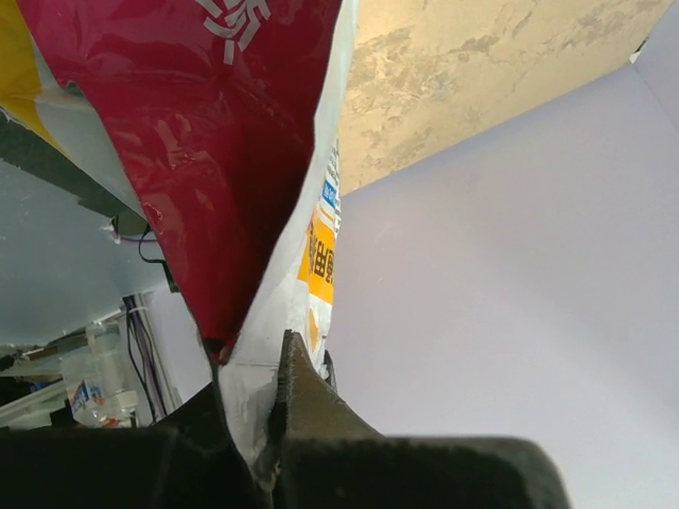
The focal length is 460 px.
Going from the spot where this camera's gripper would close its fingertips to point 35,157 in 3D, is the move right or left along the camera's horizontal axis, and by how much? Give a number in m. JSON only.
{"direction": "left", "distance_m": 0.271}

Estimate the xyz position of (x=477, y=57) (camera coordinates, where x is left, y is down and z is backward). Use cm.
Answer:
(-17.7, -25.4, -60.3)

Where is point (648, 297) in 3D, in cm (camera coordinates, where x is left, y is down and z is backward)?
(-50.1, 7.0, -77.5)

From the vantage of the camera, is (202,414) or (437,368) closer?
(202,414)

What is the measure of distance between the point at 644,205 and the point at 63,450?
946 millimetres

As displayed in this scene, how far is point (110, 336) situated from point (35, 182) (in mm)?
587

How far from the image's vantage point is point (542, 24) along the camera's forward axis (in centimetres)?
59.3

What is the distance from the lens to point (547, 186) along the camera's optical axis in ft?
2.740

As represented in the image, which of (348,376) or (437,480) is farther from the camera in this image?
(348,376)

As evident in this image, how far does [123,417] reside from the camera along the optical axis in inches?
35.95

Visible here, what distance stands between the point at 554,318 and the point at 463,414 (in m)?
0.221

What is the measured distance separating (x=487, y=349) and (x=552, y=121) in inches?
16.94

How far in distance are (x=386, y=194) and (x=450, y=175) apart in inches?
4.77

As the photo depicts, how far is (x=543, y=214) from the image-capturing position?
0.825 meters

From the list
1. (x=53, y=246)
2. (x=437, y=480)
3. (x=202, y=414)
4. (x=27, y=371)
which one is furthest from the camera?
(x=27, y=371)

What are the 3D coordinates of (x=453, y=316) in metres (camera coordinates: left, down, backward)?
(-0.197, 0.108, -0.811)

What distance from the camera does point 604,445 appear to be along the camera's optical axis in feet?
2.424

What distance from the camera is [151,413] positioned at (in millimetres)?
874

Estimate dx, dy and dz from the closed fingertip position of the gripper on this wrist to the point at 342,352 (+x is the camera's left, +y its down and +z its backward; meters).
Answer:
(-0.023, 0.151, -0.676)

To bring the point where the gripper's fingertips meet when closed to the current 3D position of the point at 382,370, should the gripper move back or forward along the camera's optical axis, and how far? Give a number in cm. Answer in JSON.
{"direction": "forward", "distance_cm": 66.1}

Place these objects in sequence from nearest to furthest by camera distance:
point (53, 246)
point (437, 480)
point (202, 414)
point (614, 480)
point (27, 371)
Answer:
1. point (437, 480)
2. point (202, 414)
3. point (53, 246)
4. point (614, 480)
5. point (27, 371)

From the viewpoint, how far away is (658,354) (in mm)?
755

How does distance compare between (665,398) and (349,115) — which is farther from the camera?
(665,398)

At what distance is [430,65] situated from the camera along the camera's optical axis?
572 millimetres

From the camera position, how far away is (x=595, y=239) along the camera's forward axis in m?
0.805

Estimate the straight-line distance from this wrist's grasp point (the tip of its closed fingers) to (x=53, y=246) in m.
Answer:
0.561

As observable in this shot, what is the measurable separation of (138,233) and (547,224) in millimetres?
674
